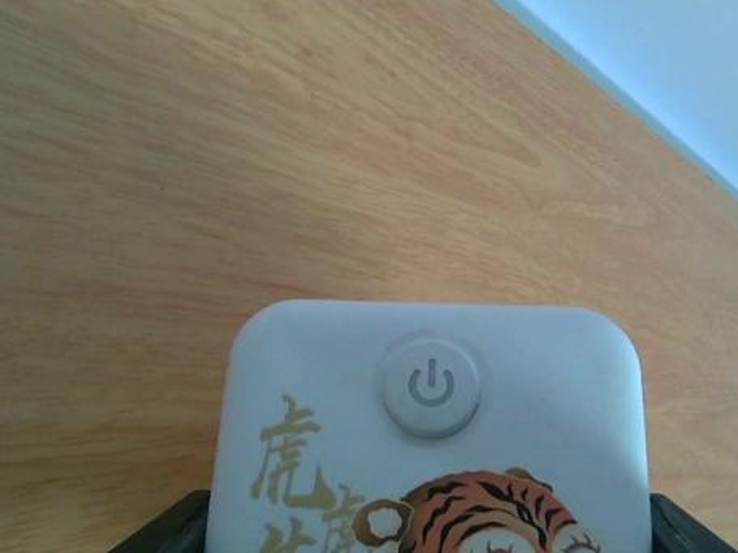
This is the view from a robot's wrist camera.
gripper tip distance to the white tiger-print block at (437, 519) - 19mm
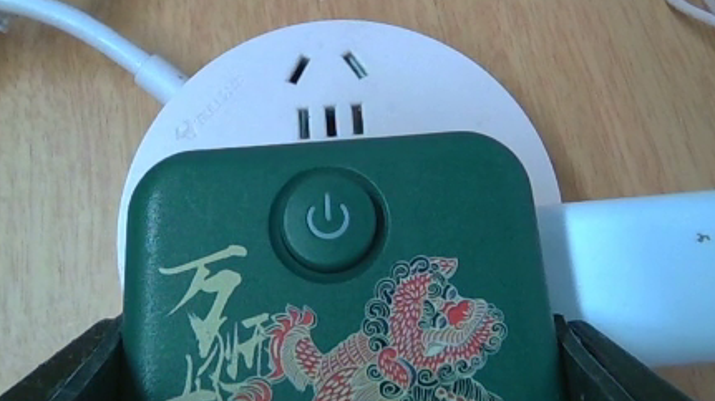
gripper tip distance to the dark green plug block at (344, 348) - 17mm
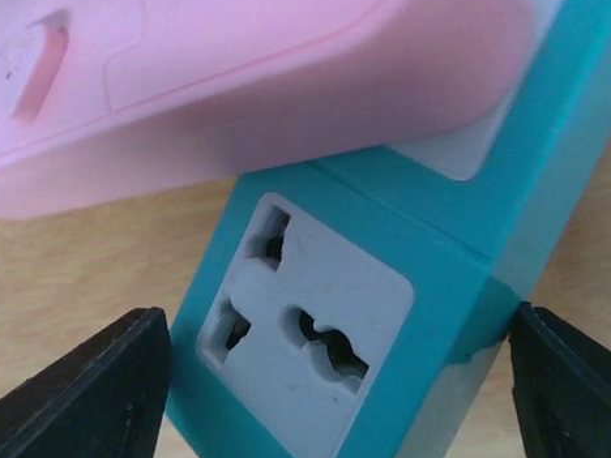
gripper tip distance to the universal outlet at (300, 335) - 12mm
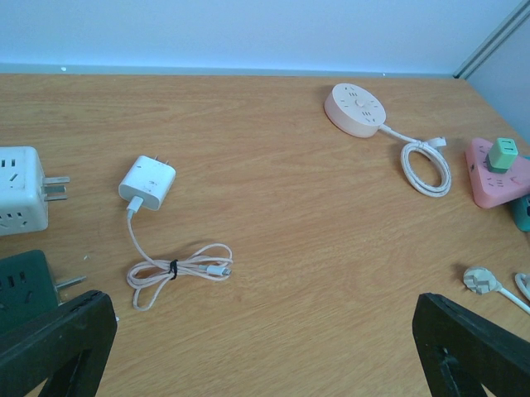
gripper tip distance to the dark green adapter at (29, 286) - 193mm
